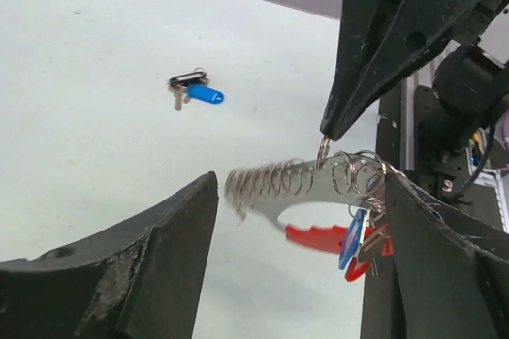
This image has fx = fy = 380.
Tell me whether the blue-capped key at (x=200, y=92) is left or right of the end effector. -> left
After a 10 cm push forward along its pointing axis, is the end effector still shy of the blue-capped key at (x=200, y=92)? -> yes
